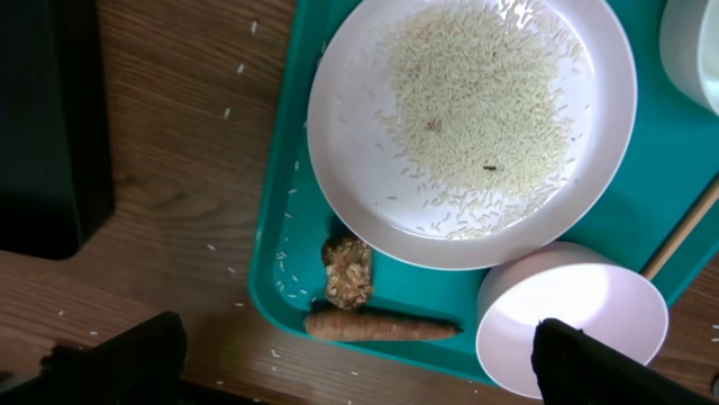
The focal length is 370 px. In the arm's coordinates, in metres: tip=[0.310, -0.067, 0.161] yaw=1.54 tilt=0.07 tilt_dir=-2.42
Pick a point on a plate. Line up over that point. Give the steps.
Plate: pixel (375, 197)
Spot straight below the gripper: (371, 161)
Error right in the image ≈ 0.004 m
Error up in the image ≈ -0.026 m
Image right, in the arm's axes = (cos(yaw), sin(yaw)) = (cos(1.54), sin(1.54)) = (0.031, 1.000)
Image up, in the arm's axes = (-sin(yaw), cos(yaw)) = (-1.000, 0.031)
Move = error right × image right + error up × image up = 0.004 × (0.031, 1.000) + (-0.026) × (-1.000, 0.031) = (0.026, 0.003) m
Goal = tip + move = (0.310, -0.067) + (0.026, 0.003) = (0.336, -0.064) m
Length of the move = √(0.026² + 0.003²) = 0.026 m
Lined up before moving (within 0.02 m)? 0.026 ≥ 0.02, so no
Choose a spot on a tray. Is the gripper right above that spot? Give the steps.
Tray: pixel (670, 167)
Spot straight below the gripper: (371, 161)
Error right in the image ≈ 0.194 m
Error up in the image ≈ 0.000 m
Image right, in the arm's axes = (cos(yaw), sin(yaw)) = (cos(1.54), sin(1.54)) = (0.031, 1.000)
Image up, in the arm's axes = (-sin(yaw), cos(yaw)) = (-1.000, 0.031)
Move = error right × image right + error up × image up = 0.194 × (0.031, 1.000) + 0.000 × (-1.000, 0.031) = (0.006, 0.194) m
Goal = tip + move = (0.310, -0.067) + (0.006, 0.194) = (0.316, 0.127) m
Length of the move = √(0.006² + 0.194²) = 0.194 m
Lined up (within 0.02 m)? 0.194 ≥ 0.02, so no
